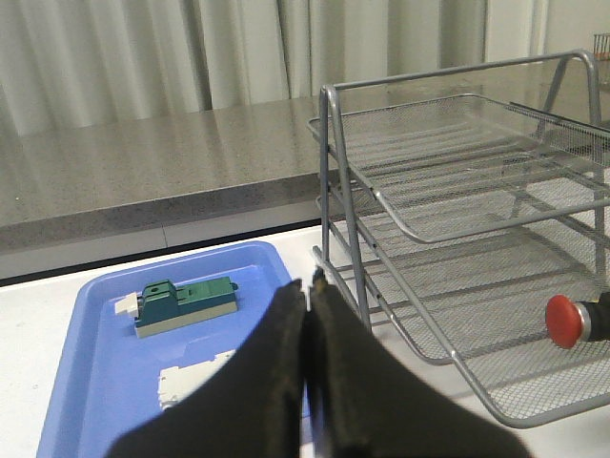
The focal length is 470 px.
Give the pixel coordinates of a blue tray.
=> x=96, y=383
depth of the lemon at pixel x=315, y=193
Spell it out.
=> No lemon in view
